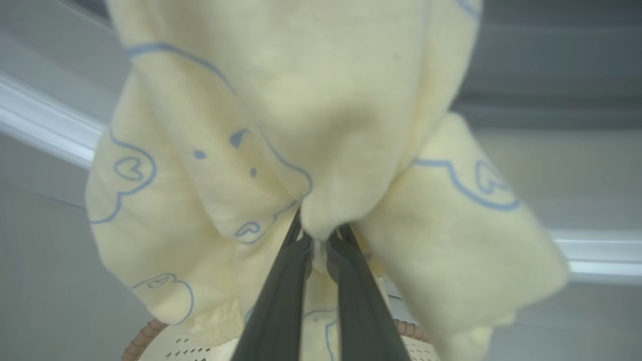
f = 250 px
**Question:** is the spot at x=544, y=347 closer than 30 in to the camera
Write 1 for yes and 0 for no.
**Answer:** 1

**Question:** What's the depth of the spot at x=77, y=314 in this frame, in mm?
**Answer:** Roughly 260 mm from the viewpoint.

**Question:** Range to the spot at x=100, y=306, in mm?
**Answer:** The depth is 271 mm.

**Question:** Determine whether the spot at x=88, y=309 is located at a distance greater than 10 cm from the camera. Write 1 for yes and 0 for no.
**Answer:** 1

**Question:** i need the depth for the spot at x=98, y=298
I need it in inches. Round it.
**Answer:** Looks like 11 in.

